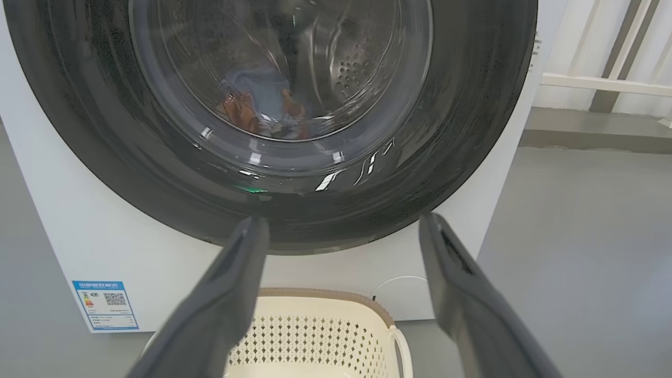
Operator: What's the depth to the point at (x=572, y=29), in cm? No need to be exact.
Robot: I'd estimate 125 centimetres.
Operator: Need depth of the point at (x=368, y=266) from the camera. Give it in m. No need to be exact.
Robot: Around 0.55 metres.
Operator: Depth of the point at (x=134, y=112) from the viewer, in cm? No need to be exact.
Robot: Roughly 37 centimetres.
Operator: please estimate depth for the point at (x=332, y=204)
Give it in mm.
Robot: Somewhere near 431 millimetres.
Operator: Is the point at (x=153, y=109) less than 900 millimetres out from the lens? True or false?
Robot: True.
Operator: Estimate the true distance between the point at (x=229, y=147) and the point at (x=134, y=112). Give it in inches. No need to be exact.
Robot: Somewhere around 4 inches.
